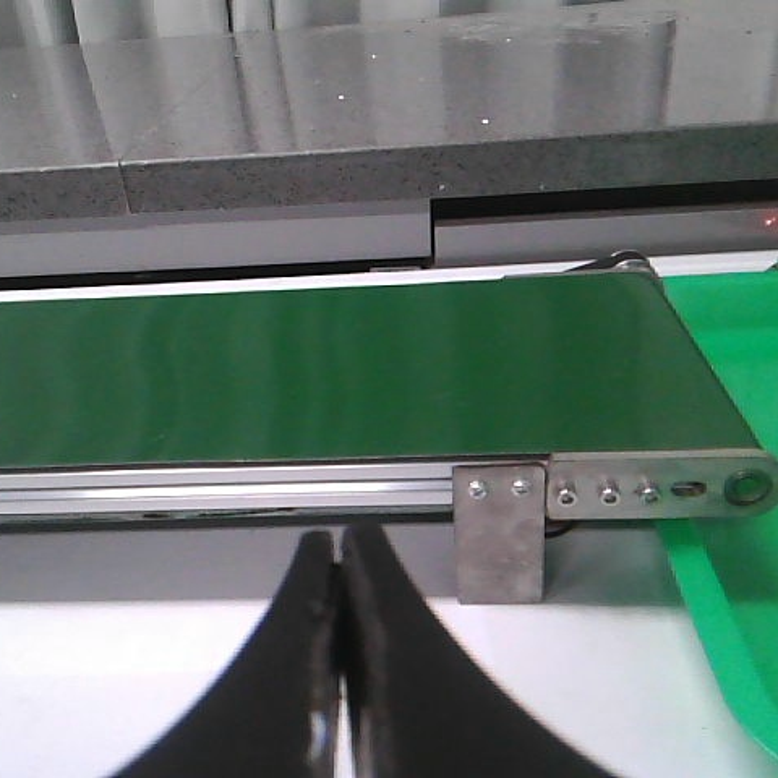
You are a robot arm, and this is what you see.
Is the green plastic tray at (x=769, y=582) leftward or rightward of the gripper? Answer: It's right for the green plastic tray at (x=769, y=582).
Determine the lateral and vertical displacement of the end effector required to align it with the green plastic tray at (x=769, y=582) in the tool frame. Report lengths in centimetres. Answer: The in-plane displacement from the gripper axis to the green plastic tray at (x=769, y=582) amounts to 16 centimetres to the right and 11 centimetres down.
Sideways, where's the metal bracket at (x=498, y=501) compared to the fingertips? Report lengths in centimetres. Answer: 6 centimetres to the right to line up with the metal bracket at (x=498, y=501).
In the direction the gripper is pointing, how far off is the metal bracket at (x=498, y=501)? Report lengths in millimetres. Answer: I'd say 156 millimetres.
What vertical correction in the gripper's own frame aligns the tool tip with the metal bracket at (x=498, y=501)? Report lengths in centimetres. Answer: In gripper coordinates, the vertical correction needed to align with the metal bracket at (x=498, y=501) is 8 centimetres down.
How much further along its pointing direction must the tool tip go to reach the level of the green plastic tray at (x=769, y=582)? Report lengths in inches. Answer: Roughly 6 inches.
